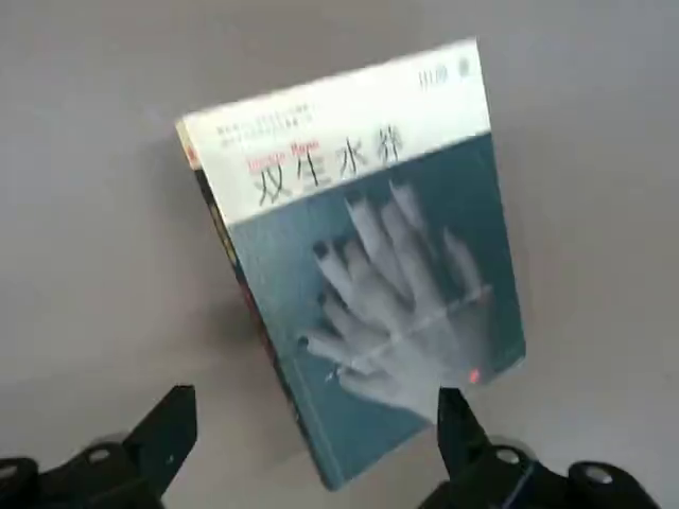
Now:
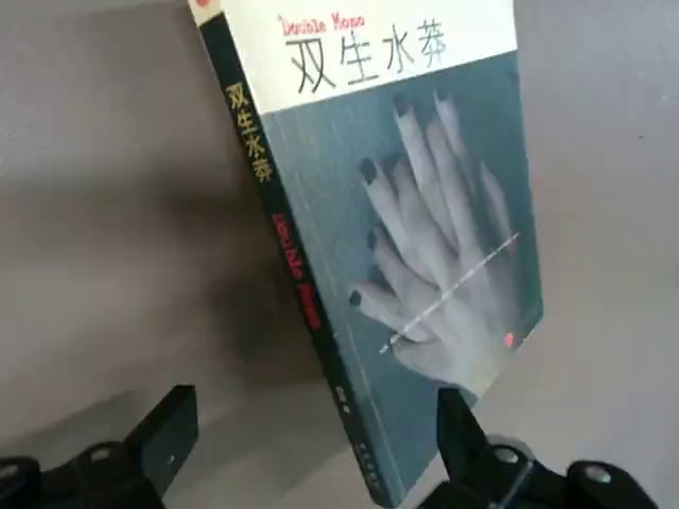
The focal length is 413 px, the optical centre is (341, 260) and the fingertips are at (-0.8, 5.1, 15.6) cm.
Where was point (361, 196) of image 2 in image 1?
[312, 267]
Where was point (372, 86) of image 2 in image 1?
[325, 188]
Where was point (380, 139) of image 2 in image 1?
[332, 225]
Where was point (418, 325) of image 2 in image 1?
[365, 361]
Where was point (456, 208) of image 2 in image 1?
[411, 270]
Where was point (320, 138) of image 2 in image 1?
[277, 232]
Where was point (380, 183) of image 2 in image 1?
[331, 257]
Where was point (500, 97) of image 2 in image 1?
[470, 173]
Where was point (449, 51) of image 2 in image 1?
[407, 147]
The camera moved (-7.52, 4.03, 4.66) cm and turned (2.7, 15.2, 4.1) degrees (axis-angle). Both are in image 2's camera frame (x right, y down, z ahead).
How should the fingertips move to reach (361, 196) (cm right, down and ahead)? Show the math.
In image 1: (312, 267)
Lens distortion: small
With the camera's turn undone = (312, 267) rotated by (-2.7, -15.2, -4.1) degrees = (198, 294)
Disparity in x = 198 - 361 = -163 px
Pixels from centre = 198 - 341 = -143 px
Depth = (focal length · move right - pixels from centre · move ahead) / disparity = (413 · (-7.52) - (-143) · 4.66) / (-163) = (-3105.76 - (-666.38)) / (-163) = -2439.38 / (-163) = 15.0 cm
Right of the camera = (x - centre x) · depth / focal length = (361 - 341) · 15.0 / 413 = 0.7 cm
Down from the camera = (y - centre y) · depth / focal length = (196 - 260) · 15.0 / 413 = -2.3 cm
Offset = (right, down, depth) - fingertips = (0.7, -2.3, 15.0) - (-0.8, 5.1, 15.6) = (1.5, -7.4, -0.6) cm
Between the fingers? no
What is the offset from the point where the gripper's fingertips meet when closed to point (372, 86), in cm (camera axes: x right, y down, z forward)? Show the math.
In image 1: (325, 188)
Lens distortion: small
With the camera's turn undone = (325, 188) rotated by (-2.7, -15.2, -4.1) degrees = (207, 210)
Disparity in x = 207 - 372 = -165 px
Pixels from centre = 207 - 341 = -134 px
Depth = (focal length · move right - pixels from centre · move ahead) / disparity = (413 · (-7.52) - (-134) · 4.66) / (-165) = (-3105.76 - (-624.44)) / (-165) = -2481.32 / (-165) = 15.0 cm
Right of the camera = (x - centre x) · depth / focal length = (372 - 341) · 15.0 / 413 = 1.1 cm
Down from the camera = (y - centre y) · depth / focal length = (86 - 260) · 15.0 / 413 = -6.3 cm
Offset = (right, down, depth) - fingertips = (1.1, -6.3, 15.0) - (-0.8, 5.1, 15.6) = (1.9, -11.4, -0.6) cm
Between the fingers? no
